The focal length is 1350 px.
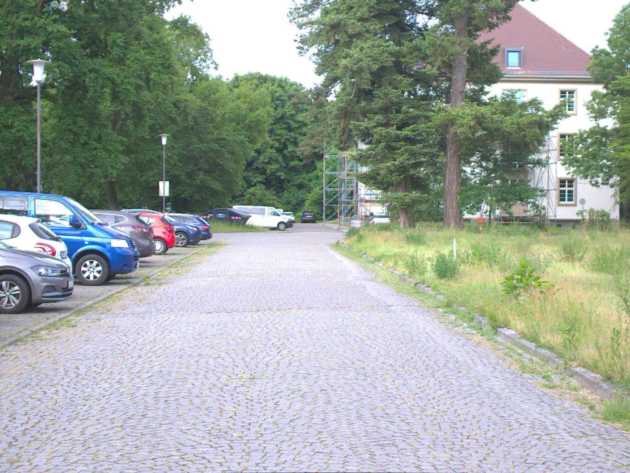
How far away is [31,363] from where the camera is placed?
13683mm

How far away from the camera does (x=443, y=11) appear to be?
236ft

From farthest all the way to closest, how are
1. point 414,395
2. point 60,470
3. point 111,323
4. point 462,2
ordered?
point 462,2 > point 111,323 > point 414,395 > point 60,470

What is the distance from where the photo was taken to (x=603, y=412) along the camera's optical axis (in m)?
10.8

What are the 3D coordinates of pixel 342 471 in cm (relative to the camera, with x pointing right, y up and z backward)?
(16, -136, -785)

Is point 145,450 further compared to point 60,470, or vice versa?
point 145,450

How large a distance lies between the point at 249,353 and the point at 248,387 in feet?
9.40

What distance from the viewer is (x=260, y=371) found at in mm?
12604

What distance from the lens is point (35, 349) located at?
15.4 m

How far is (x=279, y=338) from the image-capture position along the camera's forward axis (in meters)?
15.7

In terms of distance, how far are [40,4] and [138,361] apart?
6296cm

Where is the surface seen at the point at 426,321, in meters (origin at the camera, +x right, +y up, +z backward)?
(1.57, -1.19, -18.98)

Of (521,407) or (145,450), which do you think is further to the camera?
(521,407)

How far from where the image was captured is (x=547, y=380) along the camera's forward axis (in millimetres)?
12748

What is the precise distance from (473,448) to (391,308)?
12.9 meters

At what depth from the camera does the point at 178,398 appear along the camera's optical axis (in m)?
10.9

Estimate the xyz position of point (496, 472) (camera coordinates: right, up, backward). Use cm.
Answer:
(106, -137, -789)

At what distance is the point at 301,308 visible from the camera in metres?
20.7

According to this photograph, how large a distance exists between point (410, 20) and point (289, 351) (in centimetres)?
5857

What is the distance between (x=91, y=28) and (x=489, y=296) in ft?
201

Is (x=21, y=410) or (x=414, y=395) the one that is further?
(x=414, y=395)

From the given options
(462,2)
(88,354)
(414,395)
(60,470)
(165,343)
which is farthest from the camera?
(462,2)

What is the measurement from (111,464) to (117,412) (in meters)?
2.02
